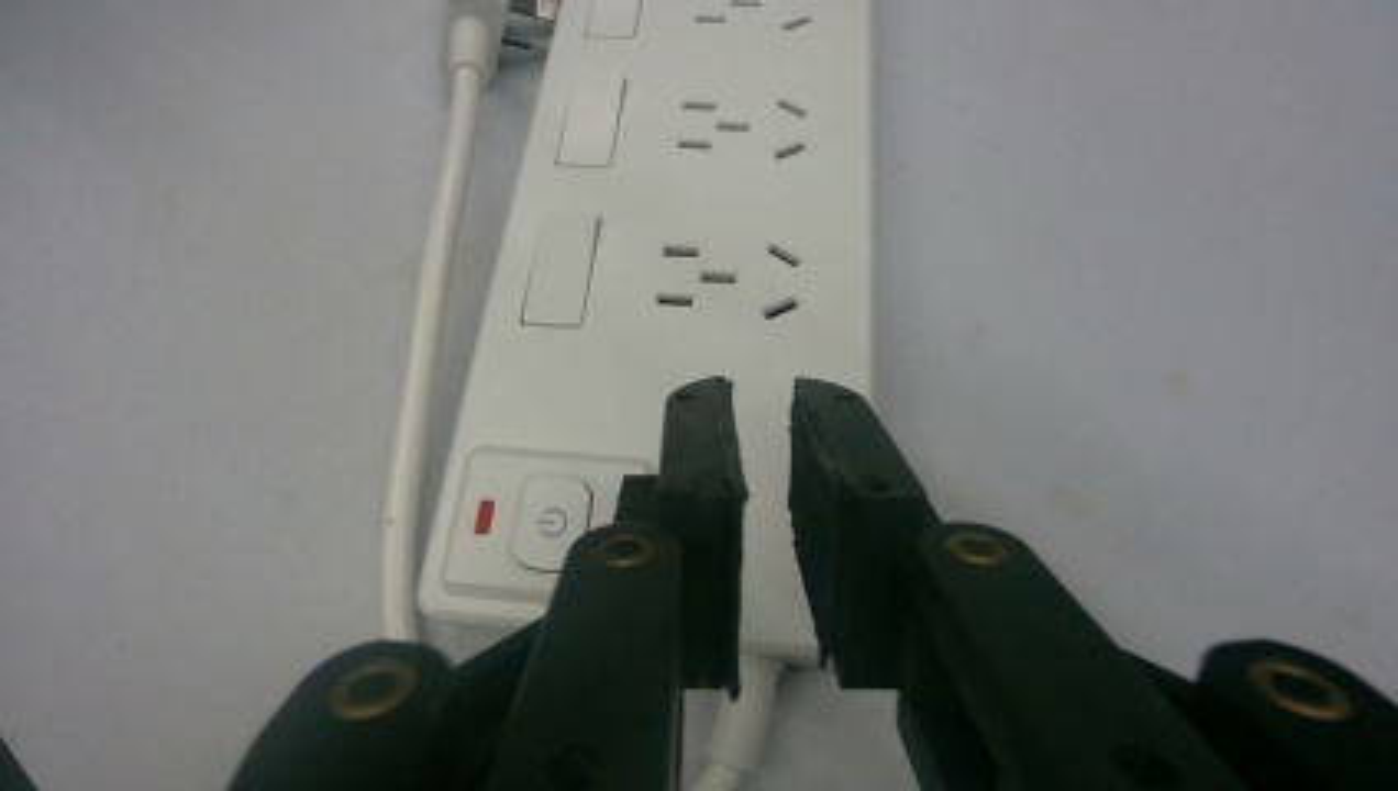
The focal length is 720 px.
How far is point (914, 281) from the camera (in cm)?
18.5
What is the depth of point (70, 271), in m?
0.196
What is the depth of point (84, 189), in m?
0.208
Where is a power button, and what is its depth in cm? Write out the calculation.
Location: (555, 502)
Edges: (552, 476), (552, 571)
Size in the image = 571 - 476 = 95 px
Real size: about 1.9 cm
Distance = focal length * real size / size in the image = 720 * 1.9 / 95 = 14.4 cm
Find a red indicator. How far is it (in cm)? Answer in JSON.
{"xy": [486, 502], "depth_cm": 14.1}
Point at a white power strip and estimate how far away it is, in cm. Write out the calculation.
Location: (687, 258)
Edges: (496, 276), (870, 356)
Size in the image = sqrt((870 - 496)^2 + (356 - 276)^2) = 382 px
Real size: about 8.5 cm
Distance = focal length * real size / size in the image = 720 * 8.5 / 382 = 16.0 cm
